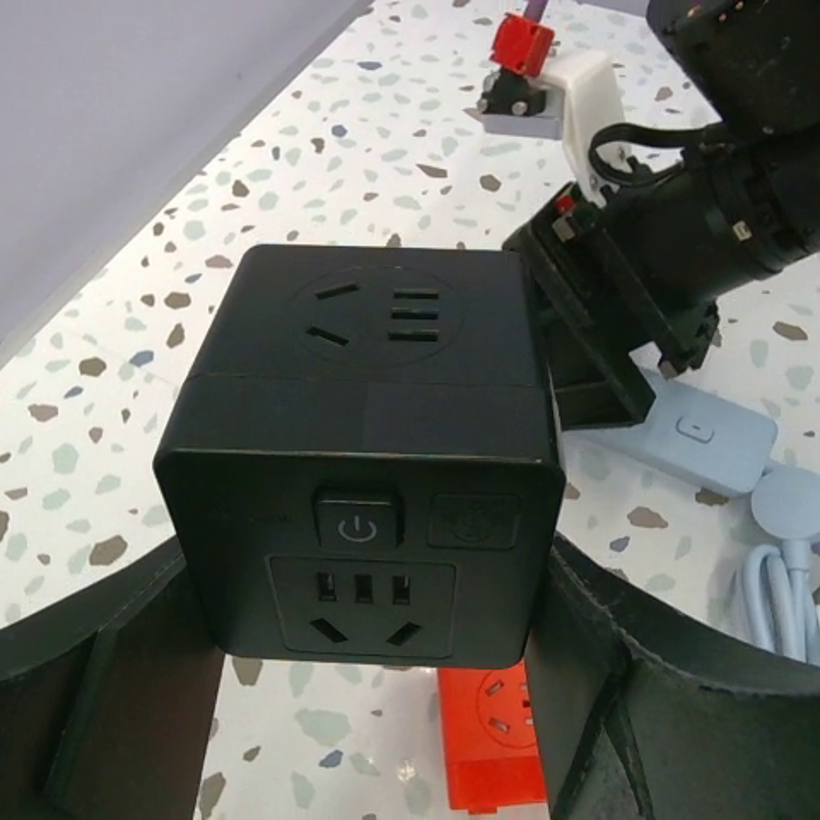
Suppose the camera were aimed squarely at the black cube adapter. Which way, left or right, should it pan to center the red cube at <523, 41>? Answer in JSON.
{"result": "right"}

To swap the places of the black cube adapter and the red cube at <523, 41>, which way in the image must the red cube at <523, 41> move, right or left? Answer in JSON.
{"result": "left"}

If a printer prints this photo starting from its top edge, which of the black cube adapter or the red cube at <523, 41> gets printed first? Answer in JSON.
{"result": "the red cube"}

